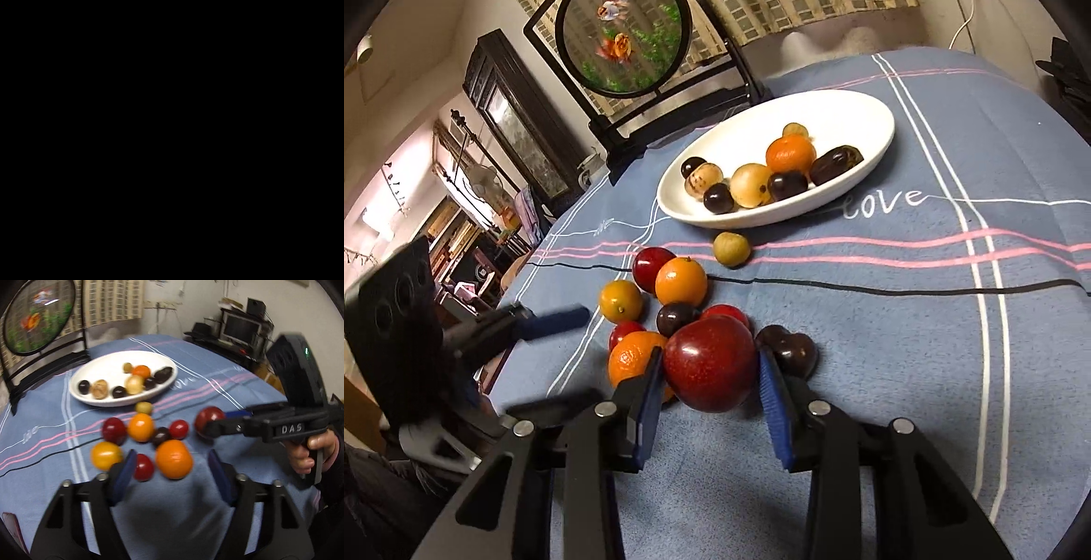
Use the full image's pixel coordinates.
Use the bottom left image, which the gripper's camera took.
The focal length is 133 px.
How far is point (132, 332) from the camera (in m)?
0.944
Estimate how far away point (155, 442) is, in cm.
16.0
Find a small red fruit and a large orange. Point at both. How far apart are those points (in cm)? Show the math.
Small red fruit: at (144, 467), depth: about 13.5 cm
Large orange: at (173, 459), depth: about 13.0 cm
Offset in the image plane: about 3.5 cm
Depth offset = 13.5 - 13.0 = 0.5 cm
Total distance = sqrt(offset in the image plane^2 + depth offset^2) = sqrt(3.5^2 + 0.5^2) = 3.5 cm
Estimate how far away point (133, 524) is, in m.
0.103
